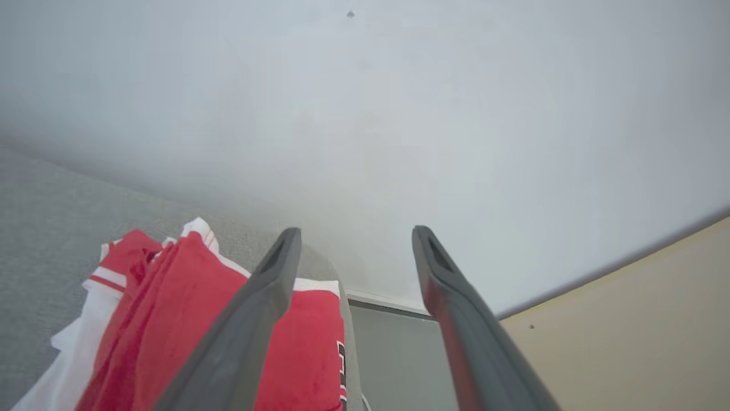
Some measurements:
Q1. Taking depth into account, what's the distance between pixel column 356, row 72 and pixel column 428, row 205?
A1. ~9 in

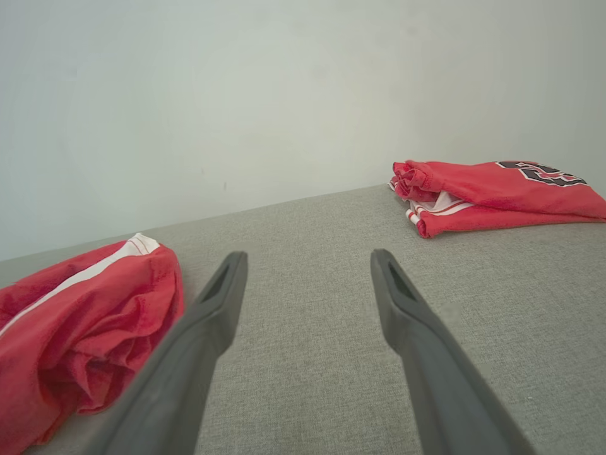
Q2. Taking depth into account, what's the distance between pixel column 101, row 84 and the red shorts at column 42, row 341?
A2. ~21 in

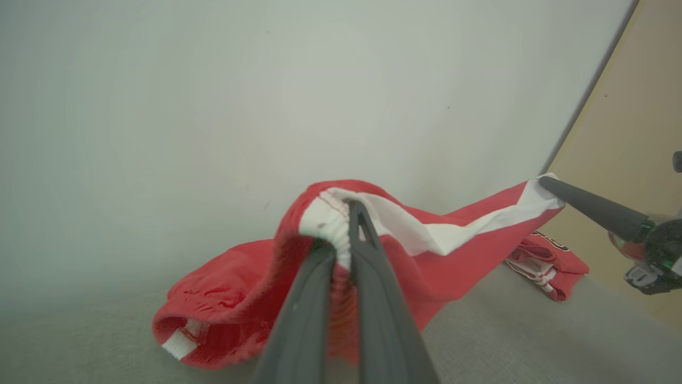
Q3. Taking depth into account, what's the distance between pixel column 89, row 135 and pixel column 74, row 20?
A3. ~4 in

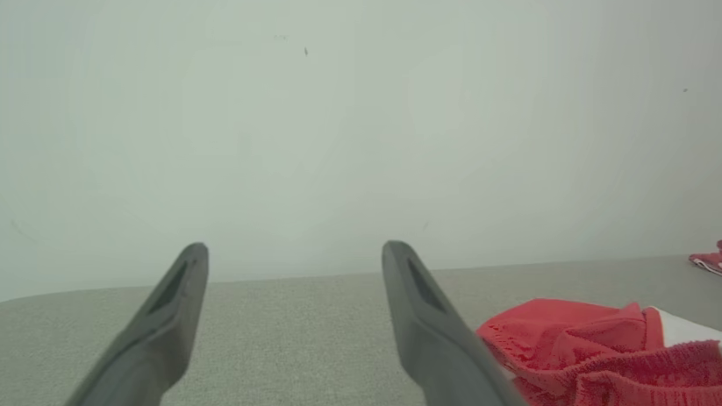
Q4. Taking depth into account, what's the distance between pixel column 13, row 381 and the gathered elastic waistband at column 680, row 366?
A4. ~18 in

